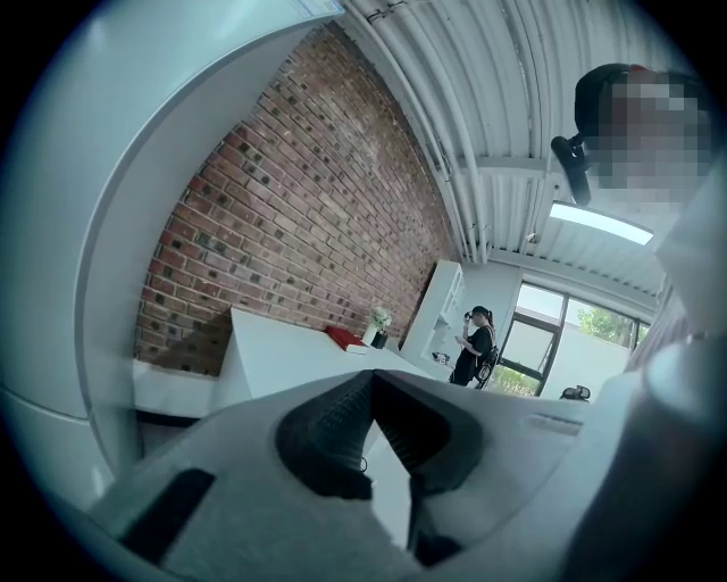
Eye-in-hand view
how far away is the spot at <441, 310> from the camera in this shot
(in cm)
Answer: 178.9
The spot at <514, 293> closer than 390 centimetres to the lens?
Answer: yes
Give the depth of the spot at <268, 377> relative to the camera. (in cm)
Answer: 38.5
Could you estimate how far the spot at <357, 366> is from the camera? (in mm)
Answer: 777
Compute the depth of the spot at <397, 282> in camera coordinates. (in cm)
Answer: 157.0
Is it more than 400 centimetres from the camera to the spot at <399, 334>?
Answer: no
